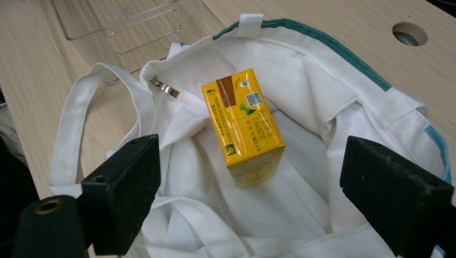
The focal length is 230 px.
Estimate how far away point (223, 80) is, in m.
0.17
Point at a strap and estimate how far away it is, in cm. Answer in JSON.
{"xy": [66, 156], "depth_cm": 25.3}
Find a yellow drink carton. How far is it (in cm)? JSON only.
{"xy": [252, 144], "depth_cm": 14.9}
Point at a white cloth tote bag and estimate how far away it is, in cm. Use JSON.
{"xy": [290, 217], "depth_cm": 22.9}
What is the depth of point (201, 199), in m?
0.21
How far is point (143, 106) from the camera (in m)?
0.22
